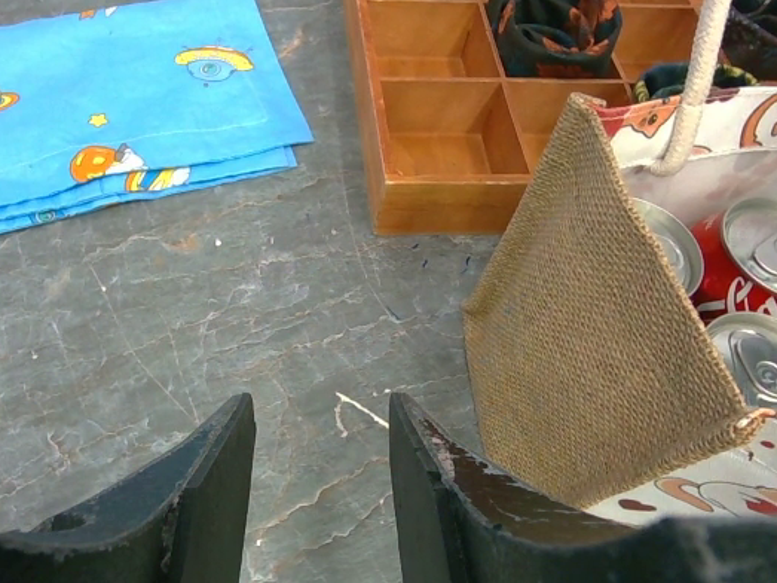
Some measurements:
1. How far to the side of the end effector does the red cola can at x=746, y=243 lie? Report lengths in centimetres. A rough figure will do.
right 17
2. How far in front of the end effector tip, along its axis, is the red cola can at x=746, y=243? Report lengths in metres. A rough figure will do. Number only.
0.10
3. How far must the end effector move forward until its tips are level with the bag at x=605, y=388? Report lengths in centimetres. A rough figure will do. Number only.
4
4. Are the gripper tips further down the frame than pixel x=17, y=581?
no
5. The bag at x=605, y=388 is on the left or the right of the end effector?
right
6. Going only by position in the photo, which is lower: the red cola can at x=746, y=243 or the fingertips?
the fingertips
